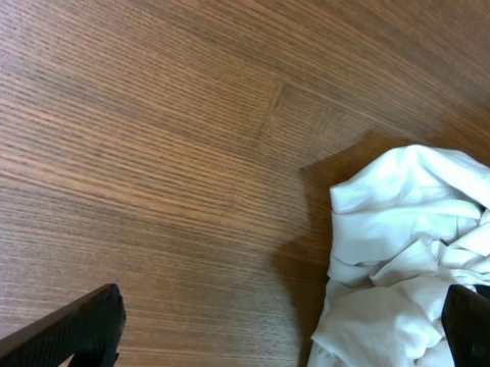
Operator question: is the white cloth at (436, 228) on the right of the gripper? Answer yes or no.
yes
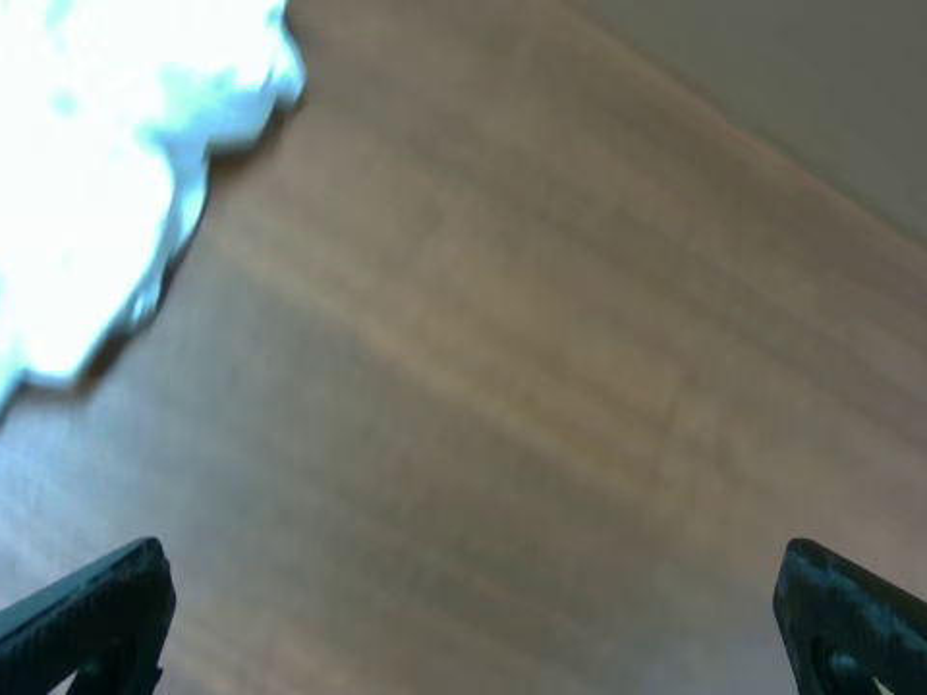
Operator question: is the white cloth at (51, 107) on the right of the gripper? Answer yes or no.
no
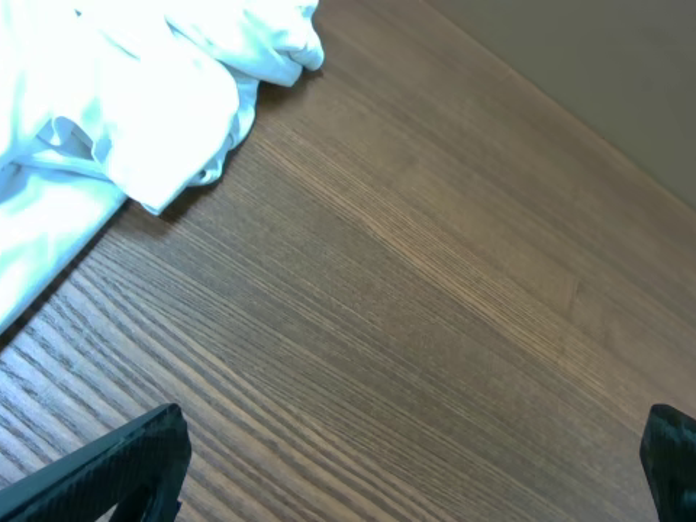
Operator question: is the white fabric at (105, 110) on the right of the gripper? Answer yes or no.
no
